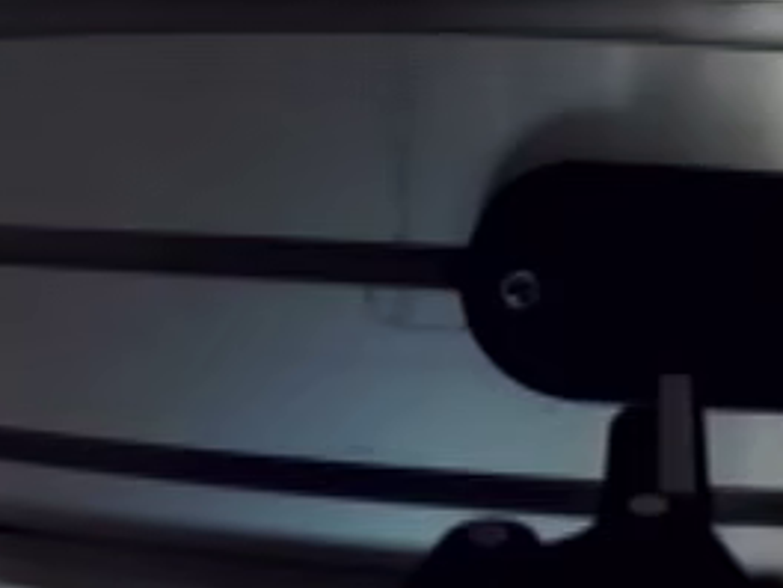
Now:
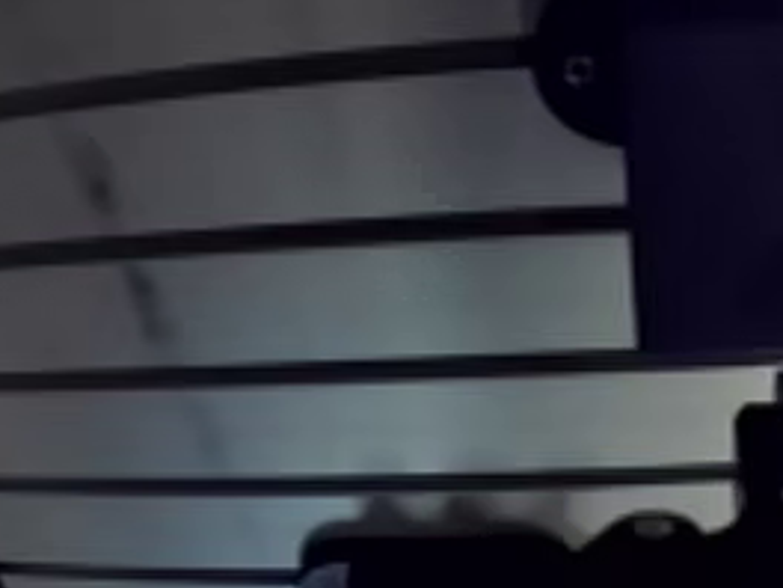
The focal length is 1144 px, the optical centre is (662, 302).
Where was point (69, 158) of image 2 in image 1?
out of view
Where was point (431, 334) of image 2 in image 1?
out of view
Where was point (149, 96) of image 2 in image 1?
out of view
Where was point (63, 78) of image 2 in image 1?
out of view
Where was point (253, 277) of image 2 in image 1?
out of view
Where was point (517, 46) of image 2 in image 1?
out of view
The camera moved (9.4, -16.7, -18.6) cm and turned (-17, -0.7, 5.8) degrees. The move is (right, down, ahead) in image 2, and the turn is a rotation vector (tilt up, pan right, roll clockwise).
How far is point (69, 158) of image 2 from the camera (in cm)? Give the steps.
In image 1: out of view, so can't triangulate
Depth by eye: about 28.0 cm
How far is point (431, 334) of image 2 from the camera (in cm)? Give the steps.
In image 1: out of view, so can't triangulate
Depth by eye: about 32.3 cm
